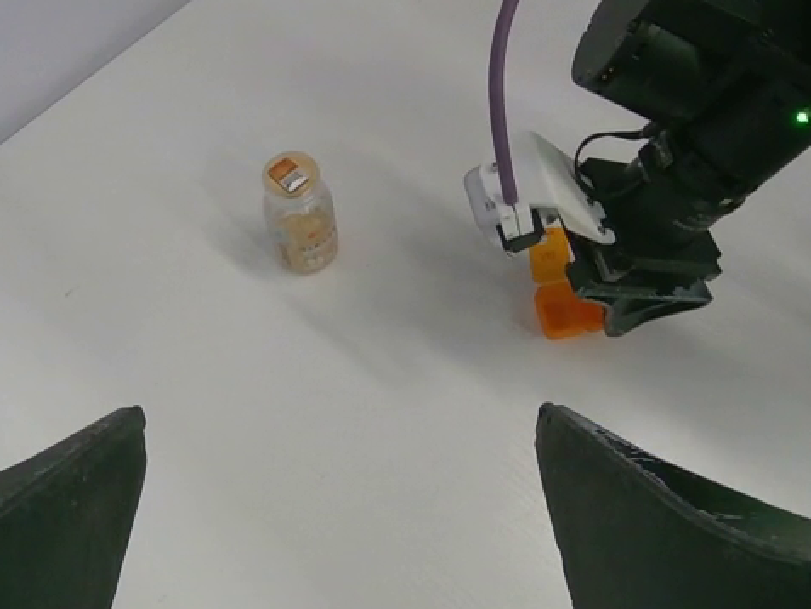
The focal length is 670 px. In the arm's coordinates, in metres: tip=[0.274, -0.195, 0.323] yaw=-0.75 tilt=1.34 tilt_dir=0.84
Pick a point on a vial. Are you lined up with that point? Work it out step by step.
Vial: pixel (300, 213)
Where the gripper would land if lowered straight down: (388, 581)
Gap right in the image ≈ -0.052 m
Gap up in the image ≈ 0.237 m
Image right, in the arm's axes = (cos(yaw), sin(yaw)) = (cos(-0.75), sin(-0.75)) = (0.732, -0.682)
Image up, in the arm's axes = (-sin(yaw), cos(yaw)) = (0.682, 0.732)
Move = gap right × image right + gap up × image up = -0.052 × (0.732, -0.682) + 0.237 × (0.682, 0.732) = (0.124, 0.209) m
Target = tip + move = (0.274, -0.195) + (0.124, 0.209) = (0.398, 0.014) m
Distance to move = √(0.124² + 0.209²) = 0.243 m
Lined up (within 0.02 m)? 0.243 ≥ 0.02, so no
